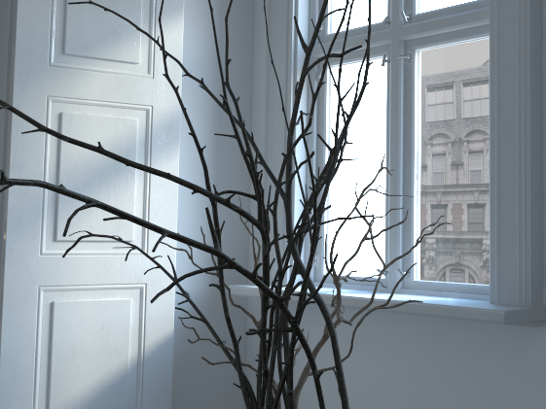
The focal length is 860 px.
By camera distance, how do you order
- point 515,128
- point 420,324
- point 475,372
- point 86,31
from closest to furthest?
1. point 515,128
2. point 475,372
3. point 420,324
4. point 86,31

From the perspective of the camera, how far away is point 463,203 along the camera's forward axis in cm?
315

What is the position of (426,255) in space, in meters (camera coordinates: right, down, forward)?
(0.59, 0.20, 3.29)

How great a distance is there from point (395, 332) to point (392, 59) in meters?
1.07

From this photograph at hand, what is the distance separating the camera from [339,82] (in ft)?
3.36

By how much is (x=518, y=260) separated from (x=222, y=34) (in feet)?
6.05

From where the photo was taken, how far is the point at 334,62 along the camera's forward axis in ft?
12.2

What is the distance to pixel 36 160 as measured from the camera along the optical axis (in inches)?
132

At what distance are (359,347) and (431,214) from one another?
615mm

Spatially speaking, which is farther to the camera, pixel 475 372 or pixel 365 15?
pixel 365 15

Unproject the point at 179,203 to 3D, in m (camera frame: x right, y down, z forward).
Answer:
(-0.40, -0.01, 3.82)

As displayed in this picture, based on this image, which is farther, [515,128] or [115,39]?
[115,39]

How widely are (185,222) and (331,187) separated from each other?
0.66 metres

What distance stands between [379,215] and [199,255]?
2.83 ft

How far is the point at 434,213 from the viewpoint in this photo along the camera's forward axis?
326 cm

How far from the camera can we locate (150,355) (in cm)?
355

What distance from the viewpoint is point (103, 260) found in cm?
346

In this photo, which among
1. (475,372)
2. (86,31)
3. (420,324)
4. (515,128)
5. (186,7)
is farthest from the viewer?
(186,7)

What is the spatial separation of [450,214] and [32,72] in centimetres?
166

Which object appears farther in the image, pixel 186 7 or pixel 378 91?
pixel 186 7

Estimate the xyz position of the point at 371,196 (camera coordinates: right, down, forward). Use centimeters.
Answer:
(40, -3, 354)

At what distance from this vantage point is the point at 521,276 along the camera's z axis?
2.78 metres

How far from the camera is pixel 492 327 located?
294 centimetres
